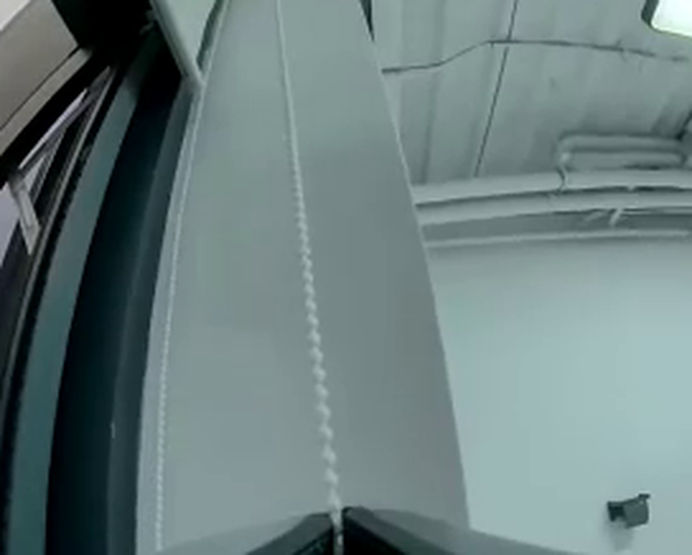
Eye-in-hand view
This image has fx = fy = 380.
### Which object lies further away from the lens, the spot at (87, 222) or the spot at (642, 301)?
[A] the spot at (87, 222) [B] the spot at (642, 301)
B

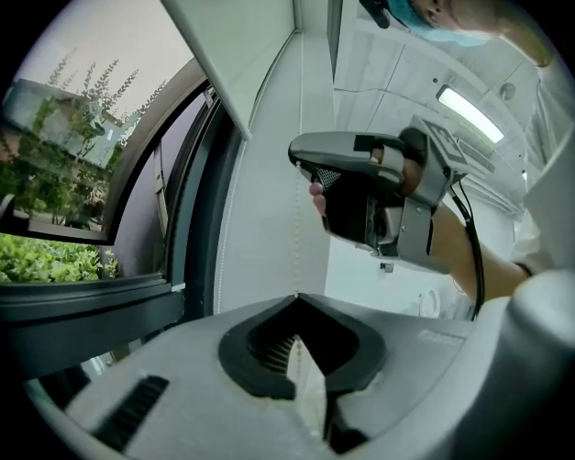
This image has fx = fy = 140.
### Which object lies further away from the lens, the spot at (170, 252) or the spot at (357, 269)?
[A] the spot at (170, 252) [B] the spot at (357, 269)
B

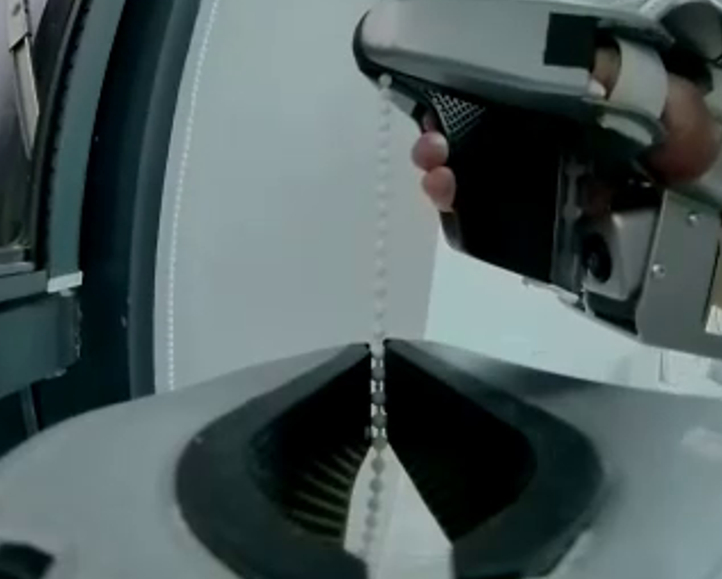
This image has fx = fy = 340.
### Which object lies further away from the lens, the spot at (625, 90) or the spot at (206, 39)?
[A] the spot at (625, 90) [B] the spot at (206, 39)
B

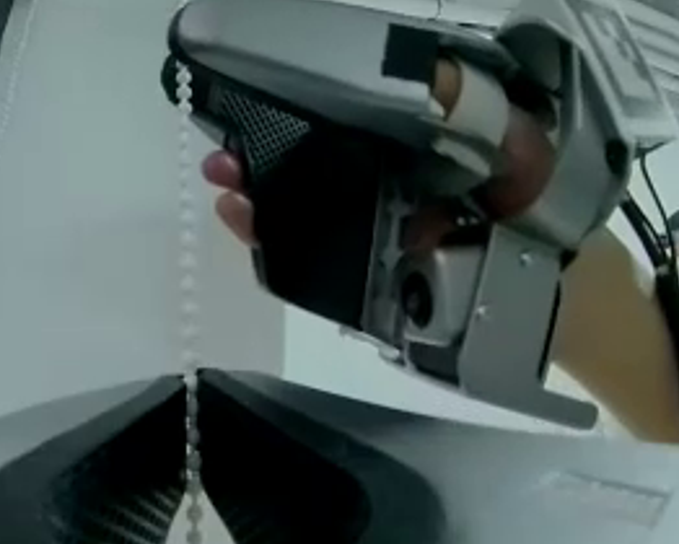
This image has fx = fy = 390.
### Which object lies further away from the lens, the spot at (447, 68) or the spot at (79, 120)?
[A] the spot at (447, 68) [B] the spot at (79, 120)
B

